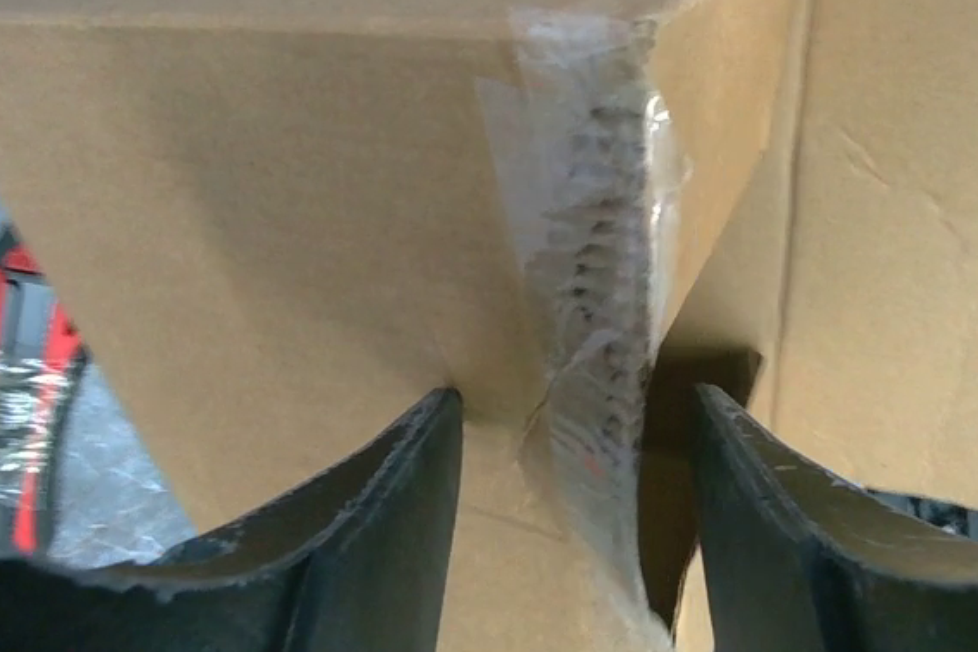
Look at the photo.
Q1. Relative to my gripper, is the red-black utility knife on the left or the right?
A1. Left.

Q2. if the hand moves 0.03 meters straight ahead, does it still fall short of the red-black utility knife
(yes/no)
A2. Yes.

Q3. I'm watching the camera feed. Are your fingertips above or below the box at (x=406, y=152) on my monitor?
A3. Below.

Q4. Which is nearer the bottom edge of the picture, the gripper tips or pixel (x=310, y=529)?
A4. Pixel (x=310, y=529).

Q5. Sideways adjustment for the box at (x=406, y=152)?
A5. Left by 0.024 meters.

